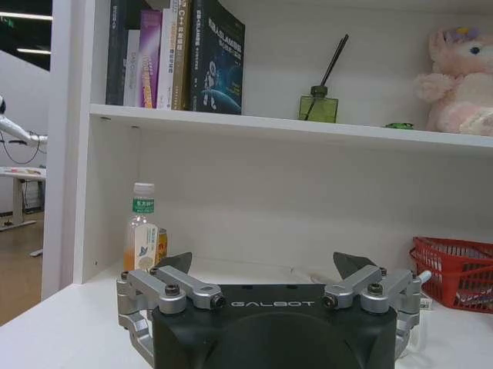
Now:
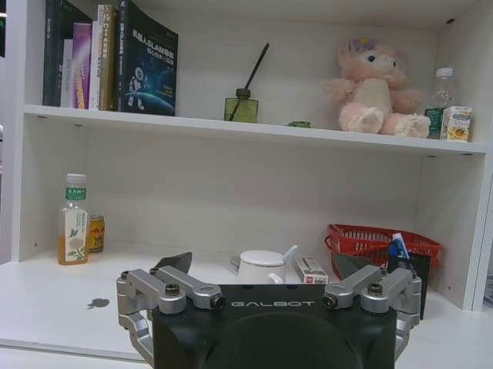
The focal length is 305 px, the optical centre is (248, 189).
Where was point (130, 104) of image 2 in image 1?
[205, 102]
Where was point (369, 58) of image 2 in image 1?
[472, 50]
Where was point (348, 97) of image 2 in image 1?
[448, 95]
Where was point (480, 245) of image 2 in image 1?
out of view
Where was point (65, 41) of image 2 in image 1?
[130, 31]
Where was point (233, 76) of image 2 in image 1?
[306, 72]
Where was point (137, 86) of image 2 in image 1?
[211, 82]
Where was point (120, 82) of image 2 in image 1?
[196, 78]
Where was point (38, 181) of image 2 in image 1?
[99, 191]
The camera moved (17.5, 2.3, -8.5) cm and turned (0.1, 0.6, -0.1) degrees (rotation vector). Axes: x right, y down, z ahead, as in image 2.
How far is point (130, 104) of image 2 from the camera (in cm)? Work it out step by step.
In image 1: (205, 102)
Lens distortion: small
Without the rotation = (205, 102) rotated by (-0.1, -0.6, 0.1) degrees = (202, 102)
Disparity in x = 202 - 130 = 72 px
Pixels from centre = 202 - 248 = -46 px
Depth = (focal length * move right - pixels from centre * move ahead) / disparity = (305 * 17.5 - (-46) * (-8.5)) / 72 = (5337.5 - 391) / 72 = 4946.5 / 72 = 68.7 cm
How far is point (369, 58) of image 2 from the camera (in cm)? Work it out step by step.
In image 1: (472, 50)
Lens distortion: small
Without the rotation = (472, 50) rotated by (-0.1, -0.6, 0.1) degrees = (467, 52)
Disparity in x = 467 - 369 = 98 px
Pixels from centre = 467 - 248 = 219 px
Depth = (focal length * move right - pixels from centre * move ahead) / disparity = (305 * 17.5 - 219 * (-8.5)) / 98 = (5337.5 - (-1861.5)) / 98 = 7199 / 98 = 73.5 cm
